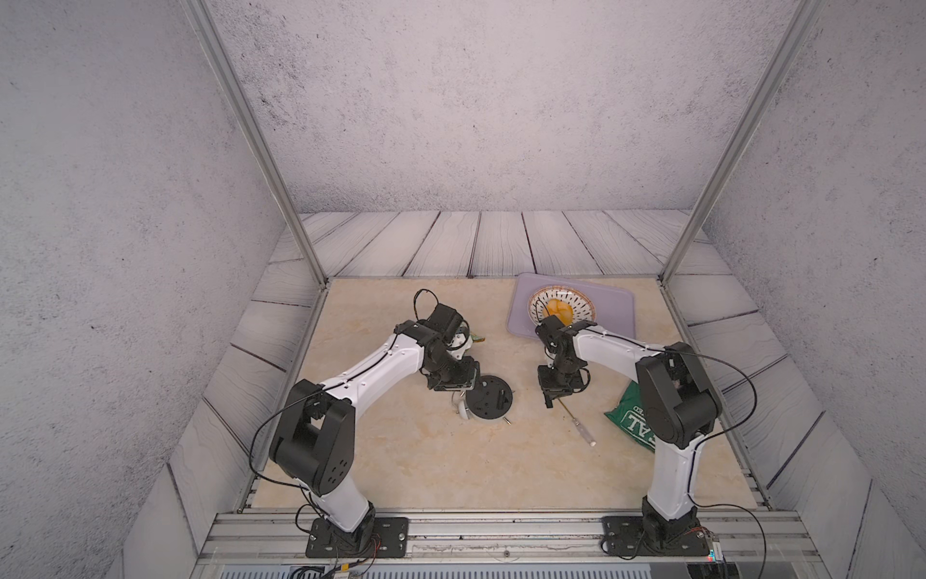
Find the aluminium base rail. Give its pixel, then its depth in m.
(442, 543), 0.745 m
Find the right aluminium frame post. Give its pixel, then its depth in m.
(804, 13), 0.710 m
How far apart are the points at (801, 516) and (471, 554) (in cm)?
69.4
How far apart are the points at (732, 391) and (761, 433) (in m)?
0.122
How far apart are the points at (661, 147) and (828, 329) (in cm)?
54.6
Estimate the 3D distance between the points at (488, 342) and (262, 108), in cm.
81.9
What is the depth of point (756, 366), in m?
0.883
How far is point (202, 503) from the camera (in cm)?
72.7
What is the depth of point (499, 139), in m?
0.921
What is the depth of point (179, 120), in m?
0.681
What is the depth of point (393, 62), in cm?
79.4
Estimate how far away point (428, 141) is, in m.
0.924
